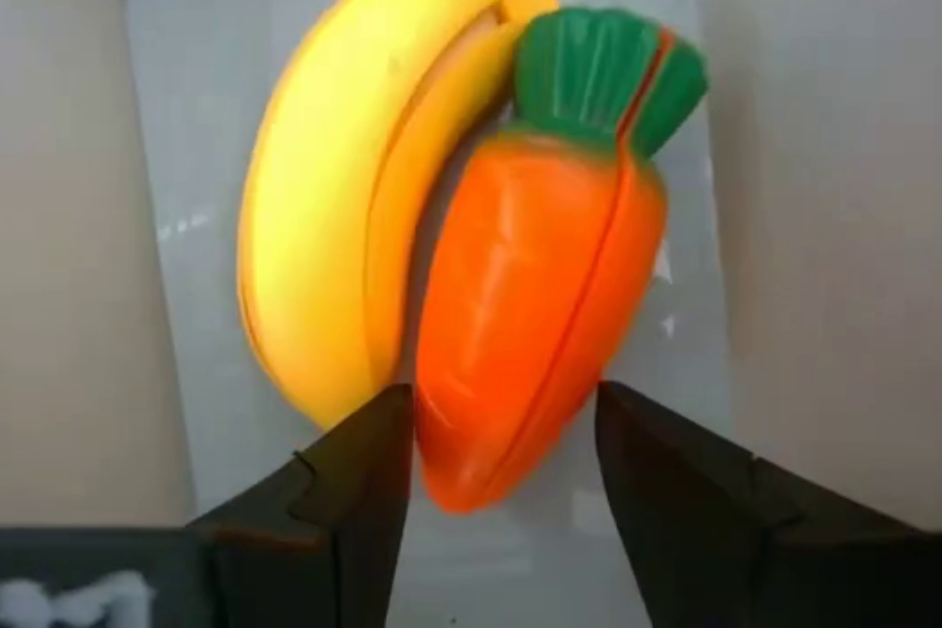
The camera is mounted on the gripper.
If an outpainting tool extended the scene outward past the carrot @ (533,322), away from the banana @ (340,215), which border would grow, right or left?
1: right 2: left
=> 1
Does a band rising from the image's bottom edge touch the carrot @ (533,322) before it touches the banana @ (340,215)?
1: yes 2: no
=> 1
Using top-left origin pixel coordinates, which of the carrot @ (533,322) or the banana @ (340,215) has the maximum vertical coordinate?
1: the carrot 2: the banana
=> 1
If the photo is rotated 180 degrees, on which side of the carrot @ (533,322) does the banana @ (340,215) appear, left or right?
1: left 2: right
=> 2
